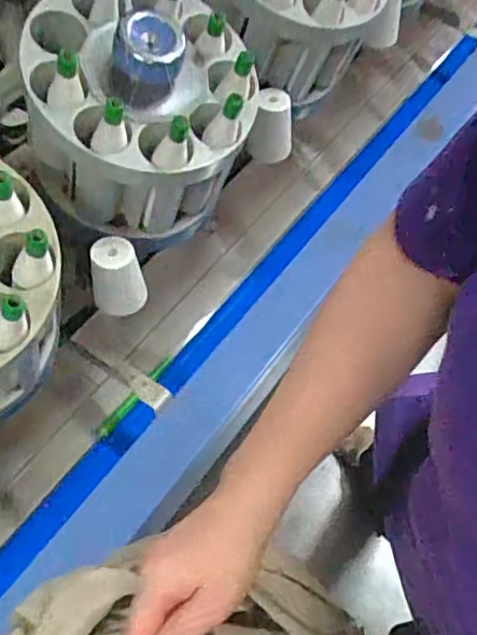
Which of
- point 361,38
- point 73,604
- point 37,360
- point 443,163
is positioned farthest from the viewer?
point 361,38

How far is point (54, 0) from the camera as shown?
0.708 m

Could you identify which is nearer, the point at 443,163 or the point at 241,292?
the point at 443,163

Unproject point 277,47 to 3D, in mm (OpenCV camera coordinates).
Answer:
(53, -354, 857)

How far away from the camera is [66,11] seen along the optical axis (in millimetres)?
699

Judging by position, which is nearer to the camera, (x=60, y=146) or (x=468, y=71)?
(x=60, y=146)

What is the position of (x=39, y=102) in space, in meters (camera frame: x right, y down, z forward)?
(-0.199, -0.214, 0.661)

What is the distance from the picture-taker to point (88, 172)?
0.700 metres

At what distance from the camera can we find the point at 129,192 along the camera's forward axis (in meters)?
0.722

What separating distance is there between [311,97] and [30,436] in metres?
0.752

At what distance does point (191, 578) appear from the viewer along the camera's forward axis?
0.367 meters

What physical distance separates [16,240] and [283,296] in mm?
703

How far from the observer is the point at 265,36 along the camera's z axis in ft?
2.742

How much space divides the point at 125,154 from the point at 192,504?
2.310ft

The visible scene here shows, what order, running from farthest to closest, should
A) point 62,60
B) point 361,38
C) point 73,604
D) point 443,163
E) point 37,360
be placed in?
point 361,38 > point 37,360 > point 62,60 > point 73,604 > point 443,163

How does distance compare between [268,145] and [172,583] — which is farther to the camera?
[268,145]

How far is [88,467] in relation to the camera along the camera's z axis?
1.180 m

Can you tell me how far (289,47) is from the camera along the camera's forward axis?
0.860 metres

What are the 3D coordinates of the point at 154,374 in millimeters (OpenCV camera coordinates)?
(-171, 119, 1295)

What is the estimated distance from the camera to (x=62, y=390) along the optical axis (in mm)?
1174

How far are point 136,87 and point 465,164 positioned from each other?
455 mm

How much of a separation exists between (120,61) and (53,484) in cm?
78.1

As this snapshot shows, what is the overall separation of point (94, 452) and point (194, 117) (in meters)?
0.712
